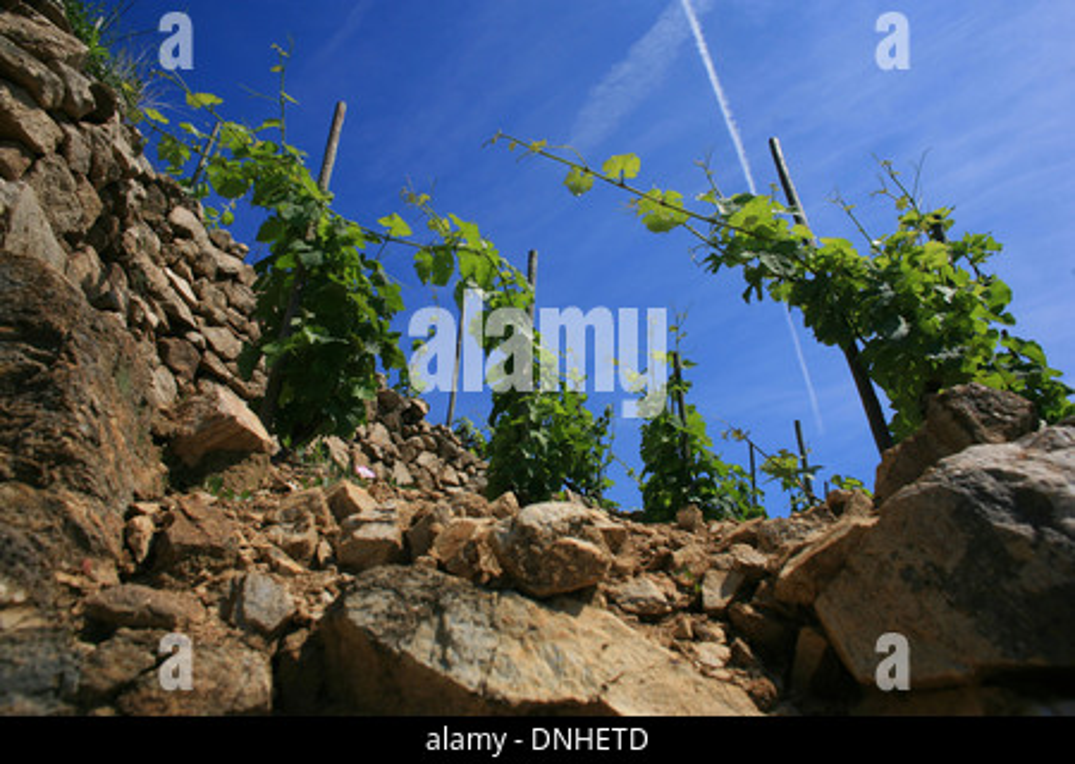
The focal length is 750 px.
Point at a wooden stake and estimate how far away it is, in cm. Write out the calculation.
Location: (299, 278)
Edge pixels: (266, 428), (342, 103)
Span in pixels = √((342 - 266)² + (428 - 103)²) = 334 px
Actual span ≈ 145.0 cm
Distance = focal length · actual span / span in pixels = 750 · 145.0 / 334 = 325.6 cm
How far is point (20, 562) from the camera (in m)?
1.492
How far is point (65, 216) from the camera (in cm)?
275.0
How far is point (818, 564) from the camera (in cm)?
170.1
